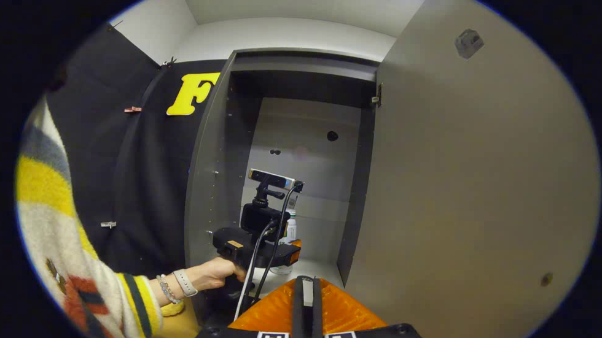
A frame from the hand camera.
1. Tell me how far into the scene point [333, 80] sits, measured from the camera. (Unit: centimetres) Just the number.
42.8
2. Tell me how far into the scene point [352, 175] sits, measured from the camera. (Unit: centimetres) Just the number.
58.0
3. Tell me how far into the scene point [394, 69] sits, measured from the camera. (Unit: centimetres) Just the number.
27.7
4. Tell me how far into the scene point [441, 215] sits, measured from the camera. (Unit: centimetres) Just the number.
13.6
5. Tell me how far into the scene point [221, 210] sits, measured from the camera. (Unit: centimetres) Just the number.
44.9
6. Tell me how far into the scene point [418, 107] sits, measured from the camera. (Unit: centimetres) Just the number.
20.2
